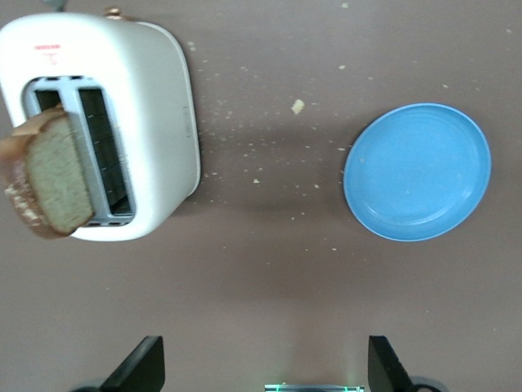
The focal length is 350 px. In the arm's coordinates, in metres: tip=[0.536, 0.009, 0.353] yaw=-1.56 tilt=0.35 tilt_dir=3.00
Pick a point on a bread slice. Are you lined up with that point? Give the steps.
Bread slice: at (40, 165)
Spot straight below the gripper: (295, 148)
Gap right in the picture: about -0.209 m
Gap up in the picture: about 0.041 m, after correcting for the viewing angle (in raw pixels, the point is below the landing spot)
Picture right, in the arm's axes = (cos(yaw), sin(yaw)) = (cos(-1.56), sin(-1.56)) = (0.011, -1.000)
Picture up, in the arm's axes = (-sin(yaw), cos(yaw)) = (1.000, 0.011)
Move = gap right * picture right + gap up * picture up = -0.209 * (0.011, -1.000) + 0.041 * (1.000, 0.011) = (0.039, 0.209) m
New position = tip + move = (0.536, 0.009) + (0.039, 0.209) = (0.575, 0.218) m
Distance to move = sqrt(0.039^2 + 0.209^2) = 0.213 m
Lined up (within 0.02 m)? 0.213 >= 0.02, so no
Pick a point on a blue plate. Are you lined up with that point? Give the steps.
Blue plate: at (418, 167)
Spot straight below the gripper: (295, 148)
Gap right in the picture: about 0.174 m
Gap up in the picture: about -0.027 m
Picture right, in the arm's axes = (cos(yaw), sin(yaw)) = (cos(-1.56), sin(-1.56)) = (0.011, -1.000)
Picture up, in the arm's axes = (-sin(yaw), cos(yaw)) = (1.000, 0.011)
Move = gap right * picture right + gap up * picture up = 0.174 * (0.011, -1.000) + (-0.027) * (1.000, 0.011) = (-0.025, -0.174) m
New position = tip + move = (0.536, 0.009) + (-0.025, -0.174) = (0.511, -0.165) m
Distance to move = sqrt((-0.025)^2 + (-0.174)^2) = 0.176 m
Lined up (within 0.02 m)? 0.176 >= 0.02, so no
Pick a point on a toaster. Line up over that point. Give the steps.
Toaster: at (116, 73)
Spot straight below the gripper: (295, 148)
Gap right in the picture: about -0.153 m
Gap up in the picture: about 0.111 m
Picture right, in the arm's axes = (cos(yaw), sin(yaw)) = (cos(-1.56), sin(-1.56)) = (0.011, -1.000)
Picture up, in the arm's axes = (-sin(yaw), cos(yaw)) = (1.000, 0.011)
Move = gap right * picture right + gap up * picture up = -0.153 * (0.011, -1.000) + 0.111 * (1.000, 0.011) = (0.109, 0.154) m
New position = tip + move = (0.536, 0.009) + (0.109, 0.154) = (0.645, 0.163) m
Distance to move = sqrt(0.109^2 + 0.154^2) = 0.189 m
Lined up to begin with (within 0.02 m)? 0.189 >= 0.02, so no
